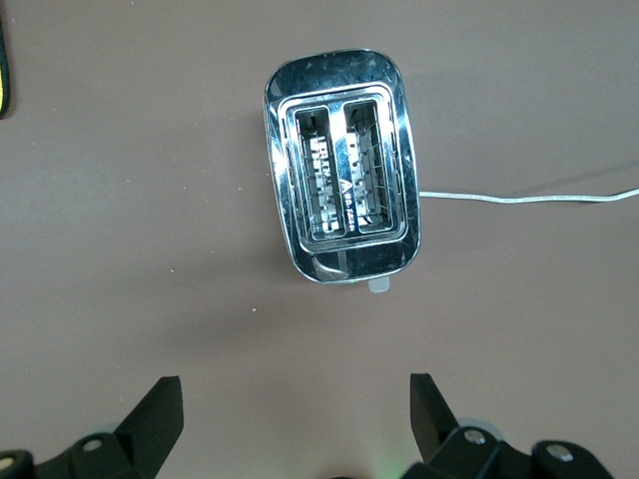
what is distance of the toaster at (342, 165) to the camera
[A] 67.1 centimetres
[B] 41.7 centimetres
B
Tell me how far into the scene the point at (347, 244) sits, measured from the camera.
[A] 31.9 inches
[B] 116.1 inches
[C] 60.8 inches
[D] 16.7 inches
D
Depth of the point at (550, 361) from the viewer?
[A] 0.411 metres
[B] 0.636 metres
B
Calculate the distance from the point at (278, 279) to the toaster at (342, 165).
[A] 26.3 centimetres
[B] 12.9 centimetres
A
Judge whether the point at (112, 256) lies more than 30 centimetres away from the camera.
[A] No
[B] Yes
B
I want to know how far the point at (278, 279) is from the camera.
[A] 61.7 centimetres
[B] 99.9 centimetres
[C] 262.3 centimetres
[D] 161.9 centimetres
A
